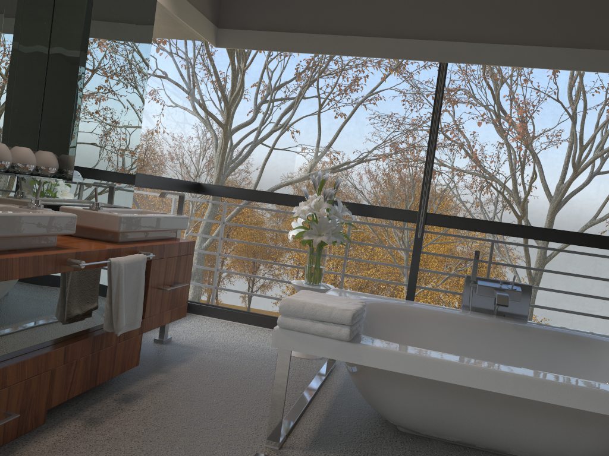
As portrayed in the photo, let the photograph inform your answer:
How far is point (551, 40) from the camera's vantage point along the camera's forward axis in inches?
144

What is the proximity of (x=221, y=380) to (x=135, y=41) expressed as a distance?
2.06m

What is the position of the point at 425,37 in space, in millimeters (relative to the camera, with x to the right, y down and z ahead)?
(888, -1365, 3870)

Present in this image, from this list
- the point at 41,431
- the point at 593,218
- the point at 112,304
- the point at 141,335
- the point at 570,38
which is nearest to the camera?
the point at 41,431

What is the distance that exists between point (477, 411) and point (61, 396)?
177cm

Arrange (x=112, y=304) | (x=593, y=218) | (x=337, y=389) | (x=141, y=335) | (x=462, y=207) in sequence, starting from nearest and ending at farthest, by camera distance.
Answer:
(x=112, y=304) < (x=141, y=335) < (x=337, y=389) < (x=462, y=207) < (x=593, y=218)

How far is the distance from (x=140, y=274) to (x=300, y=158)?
3942 millimetres

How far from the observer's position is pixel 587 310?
4.98m

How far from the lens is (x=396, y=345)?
7.09ft

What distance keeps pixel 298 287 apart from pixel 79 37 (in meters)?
1.98

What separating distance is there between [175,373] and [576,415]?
1984 mm

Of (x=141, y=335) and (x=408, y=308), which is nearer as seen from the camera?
(x=141, y=335)

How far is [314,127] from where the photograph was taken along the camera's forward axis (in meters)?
6.32

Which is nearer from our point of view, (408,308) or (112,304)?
(112,304)

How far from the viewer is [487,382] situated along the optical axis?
1992 millimetres

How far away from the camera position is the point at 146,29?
3261mm

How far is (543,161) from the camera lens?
5341mm

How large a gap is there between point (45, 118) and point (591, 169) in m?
16.8

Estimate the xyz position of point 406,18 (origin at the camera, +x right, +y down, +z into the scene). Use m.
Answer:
(0.75, -1.51, 3.90)

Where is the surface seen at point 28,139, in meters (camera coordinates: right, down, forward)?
(-1.44, -0.43, 2.75)

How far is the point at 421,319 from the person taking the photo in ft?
10.3

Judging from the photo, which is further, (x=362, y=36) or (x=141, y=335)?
(x=362, y=36)

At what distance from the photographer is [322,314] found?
6.94 ft
